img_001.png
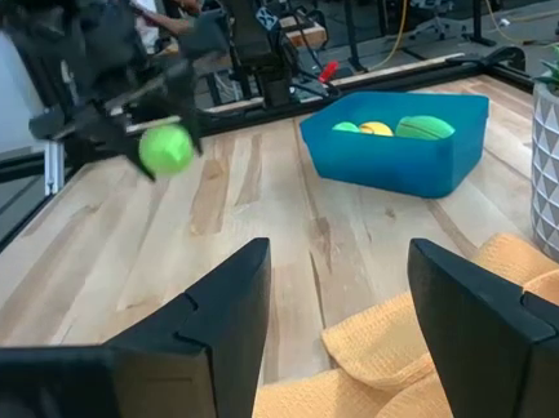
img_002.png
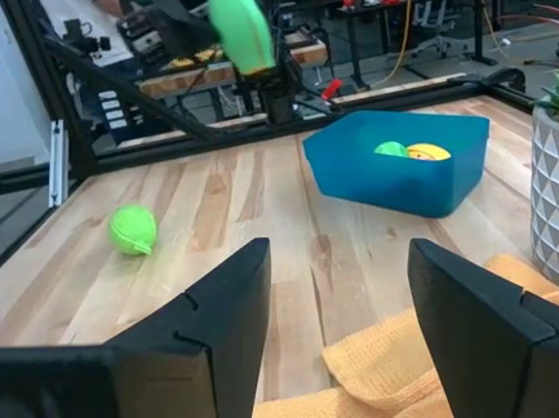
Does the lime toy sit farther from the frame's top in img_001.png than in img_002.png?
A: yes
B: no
B: no
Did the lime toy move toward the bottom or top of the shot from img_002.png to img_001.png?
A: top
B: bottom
A: top
